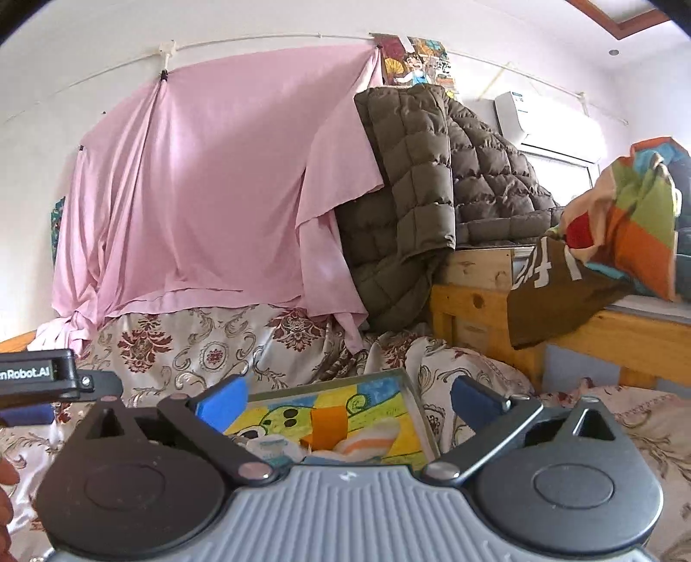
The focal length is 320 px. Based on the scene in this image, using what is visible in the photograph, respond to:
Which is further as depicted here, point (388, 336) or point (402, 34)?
point (402, 34)

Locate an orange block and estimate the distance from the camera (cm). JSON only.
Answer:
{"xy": [328, 425], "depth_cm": 33.0}

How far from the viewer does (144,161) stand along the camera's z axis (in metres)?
0.902

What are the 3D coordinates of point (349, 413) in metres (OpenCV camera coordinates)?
(-0.002, 0.172, 0.466)

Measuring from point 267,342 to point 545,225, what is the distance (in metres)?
0.642

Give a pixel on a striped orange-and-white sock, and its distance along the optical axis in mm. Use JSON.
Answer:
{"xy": [368, 441], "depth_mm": 311}

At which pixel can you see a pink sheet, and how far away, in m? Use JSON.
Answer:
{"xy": [207, 189], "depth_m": 0.954}

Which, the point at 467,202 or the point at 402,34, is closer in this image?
the point at 467,202

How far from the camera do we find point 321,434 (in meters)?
0.325

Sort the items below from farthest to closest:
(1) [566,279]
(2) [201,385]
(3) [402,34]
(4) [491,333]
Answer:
(3) [402,34] > (2) [201,385] > (4) [491,333] > (1) [566,279]

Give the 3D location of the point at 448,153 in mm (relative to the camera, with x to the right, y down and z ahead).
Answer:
(209, -314, 611)

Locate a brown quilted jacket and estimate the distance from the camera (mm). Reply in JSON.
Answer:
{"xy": [414, 181], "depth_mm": 607}

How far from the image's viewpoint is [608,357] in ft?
0.871

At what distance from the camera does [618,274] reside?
0.269 metres

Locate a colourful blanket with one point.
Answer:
[626, 221]

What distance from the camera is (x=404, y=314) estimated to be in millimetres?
709

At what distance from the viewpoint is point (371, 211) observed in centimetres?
73.7

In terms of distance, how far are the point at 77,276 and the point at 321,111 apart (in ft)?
3.592

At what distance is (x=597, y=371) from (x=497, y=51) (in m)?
1.846

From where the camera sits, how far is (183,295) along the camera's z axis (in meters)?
0.749

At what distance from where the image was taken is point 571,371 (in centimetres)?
32.9

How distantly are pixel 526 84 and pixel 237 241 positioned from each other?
1.740 m
